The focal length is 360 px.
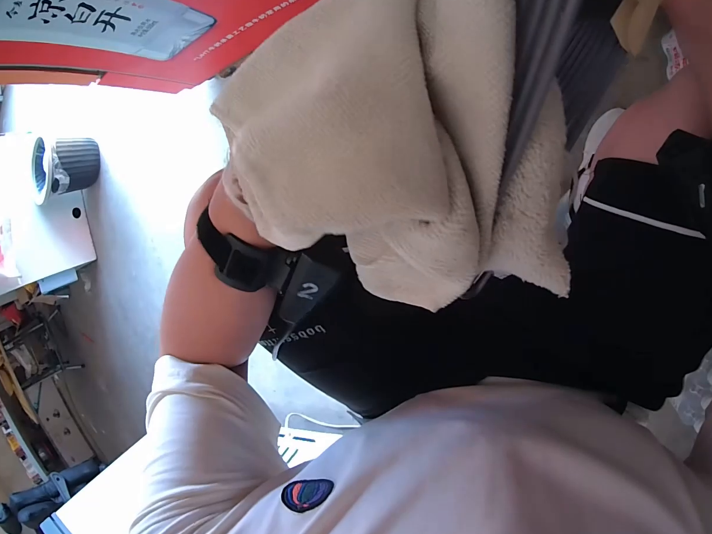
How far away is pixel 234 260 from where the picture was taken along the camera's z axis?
0.759 ft

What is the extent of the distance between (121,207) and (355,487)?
1293mm

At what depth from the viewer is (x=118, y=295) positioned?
4.051 feet

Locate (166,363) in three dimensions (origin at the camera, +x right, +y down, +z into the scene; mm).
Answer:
(-166, 83, 272)

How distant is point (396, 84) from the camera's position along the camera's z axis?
3.87 inches

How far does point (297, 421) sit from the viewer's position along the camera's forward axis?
0.99 m

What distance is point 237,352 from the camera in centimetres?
30.0

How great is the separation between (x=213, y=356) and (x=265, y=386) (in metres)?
0.84

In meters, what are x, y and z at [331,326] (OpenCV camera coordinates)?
(-0.023, 0.055, 0.332)

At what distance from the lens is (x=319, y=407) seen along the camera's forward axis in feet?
3.40

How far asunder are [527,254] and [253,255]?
0.545 feet

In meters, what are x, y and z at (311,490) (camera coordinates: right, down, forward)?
(-0.035, 0.149, 0.206)

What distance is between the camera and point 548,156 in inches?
4.52

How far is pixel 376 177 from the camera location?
10.1 centimetres

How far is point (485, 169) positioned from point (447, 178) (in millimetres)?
13

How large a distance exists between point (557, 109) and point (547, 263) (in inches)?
2.68

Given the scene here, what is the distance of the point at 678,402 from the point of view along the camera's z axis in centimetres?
50.6
